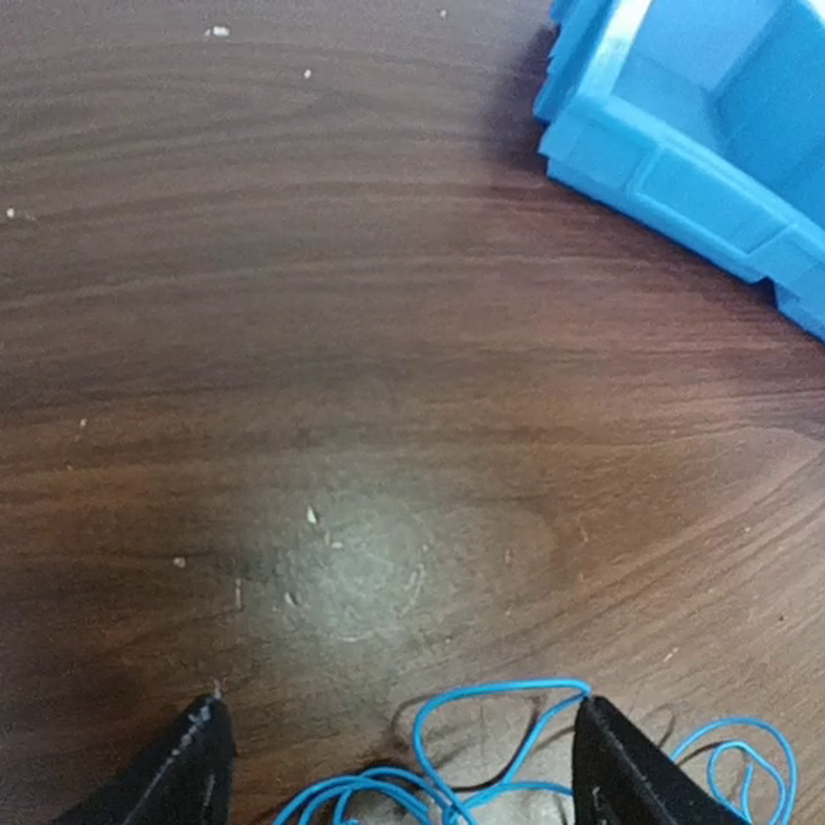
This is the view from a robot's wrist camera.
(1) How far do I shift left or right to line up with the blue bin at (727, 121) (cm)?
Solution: 22.1 cm right.
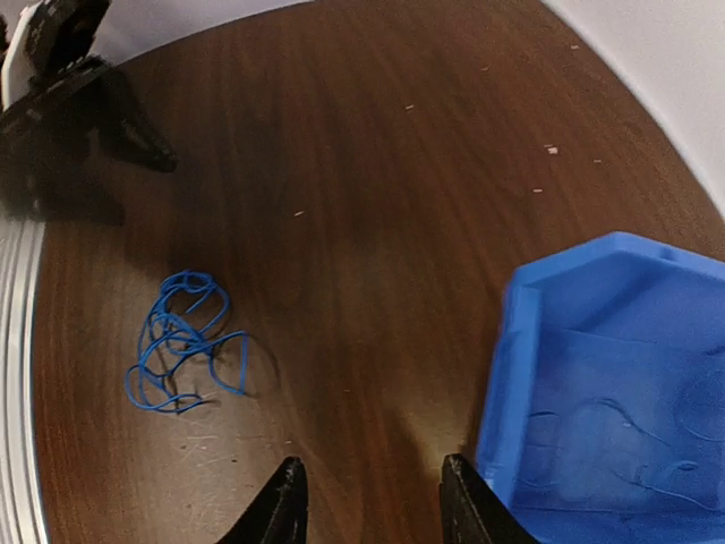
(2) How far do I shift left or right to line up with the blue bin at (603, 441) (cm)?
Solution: 16.0 cm right.
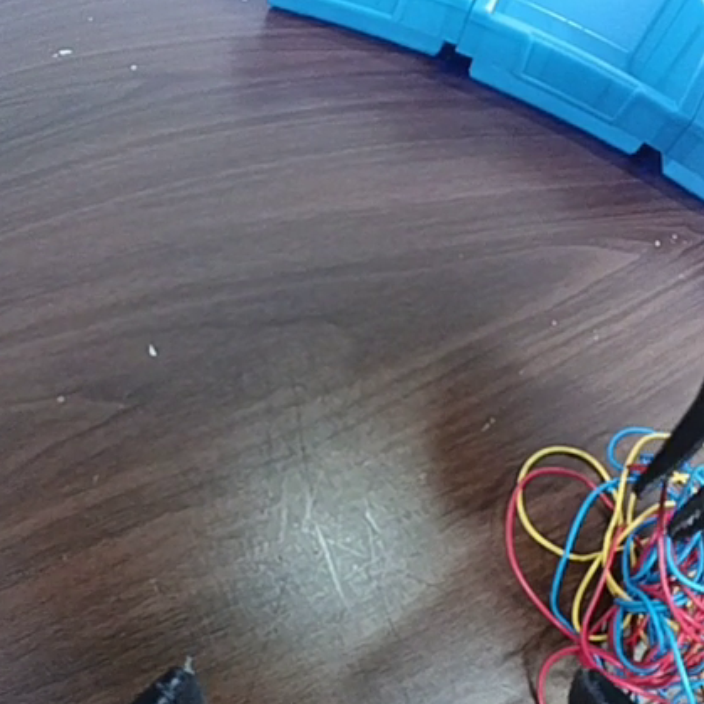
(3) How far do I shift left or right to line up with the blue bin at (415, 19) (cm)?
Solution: 1.9 cm right.
